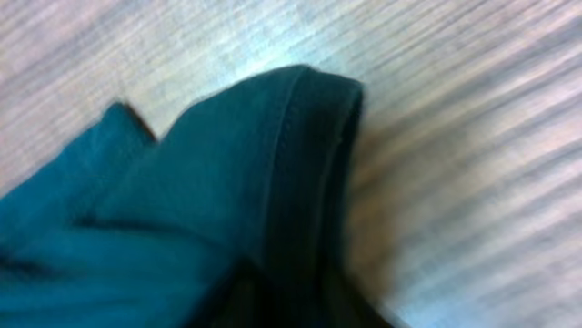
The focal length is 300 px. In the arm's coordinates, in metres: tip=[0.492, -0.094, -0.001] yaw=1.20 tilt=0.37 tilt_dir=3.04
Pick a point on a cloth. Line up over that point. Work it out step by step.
Cloth: pixel (175, 232)
Going straight down, the gripper lands at: (288, 266)
Error right in the image ≈ -0.038 m
Error up in the image ≈ 0.011 m
Image right, in the arm's axes = (cos(yaw), sin(yaw)) = (cos(1.20), sin(1.20)) = (0.362, 0.932)
Image up, in the arm's axes = (-sin(yaw), cos(yaw)) = (-0.932, 0.362)
Move = error right × image right + error up × image up = -0.038 × (0.362, 0.932) + 0.011 × (-0.932, 0.362) = (-0.024, -0.031) m
Goal = tip + move = (0.492, -0.094) + (-0.024, -0.031) = (0.468, -0.125) m
Length of the move = √((-0.024)² + (-0.031)²) = 0.039 m
Lined up to begin with (within 0.02 m)? 0.039 ≥ 0.02, so no
